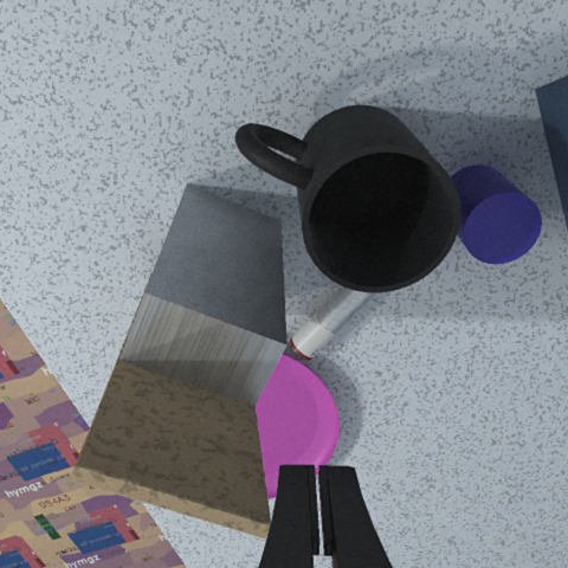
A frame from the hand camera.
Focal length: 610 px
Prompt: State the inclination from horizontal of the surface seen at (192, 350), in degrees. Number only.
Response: 0

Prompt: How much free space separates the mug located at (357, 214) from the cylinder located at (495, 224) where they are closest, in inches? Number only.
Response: 0.7

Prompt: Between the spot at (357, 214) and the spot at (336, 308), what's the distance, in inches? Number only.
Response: 2.2

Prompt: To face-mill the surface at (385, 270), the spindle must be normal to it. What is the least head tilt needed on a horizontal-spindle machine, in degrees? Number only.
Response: 0

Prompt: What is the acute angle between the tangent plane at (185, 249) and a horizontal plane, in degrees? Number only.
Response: 90

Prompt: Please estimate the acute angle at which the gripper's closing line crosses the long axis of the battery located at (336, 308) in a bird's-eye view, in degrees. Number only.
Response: 52

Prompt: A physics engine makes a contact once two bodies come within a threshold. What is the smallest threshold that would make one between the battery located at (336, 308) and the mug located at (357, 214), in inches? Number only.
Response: 1.0

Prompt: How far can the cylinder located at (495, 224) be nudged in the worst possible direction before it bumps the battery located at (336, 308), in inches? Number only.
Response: 2.0

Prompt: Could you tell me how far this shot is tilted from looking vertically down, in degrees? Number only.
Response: 27

